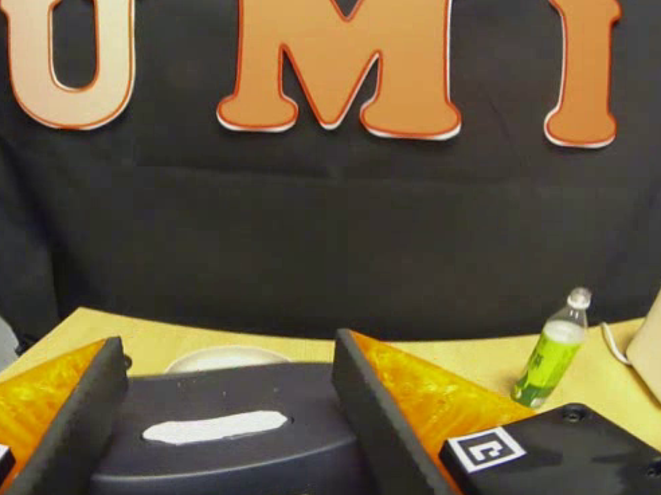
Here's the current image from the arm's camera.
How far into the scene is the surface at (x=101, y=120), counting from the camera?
22.9 inches

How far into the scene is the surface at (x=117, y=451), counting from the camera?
4.4 inches

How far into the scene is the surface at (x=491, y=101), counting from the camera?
21.3 inches

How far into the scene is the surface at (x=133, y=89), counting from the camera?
21.9 inches

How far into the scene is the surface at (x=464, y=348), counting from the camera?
27.2 inches

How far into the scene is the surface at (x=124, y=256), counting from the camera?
27.8 inches

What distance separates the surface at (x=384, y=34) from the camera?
19.7 inches

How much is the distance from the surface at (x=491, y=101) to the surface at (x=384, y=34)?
7.1 inches

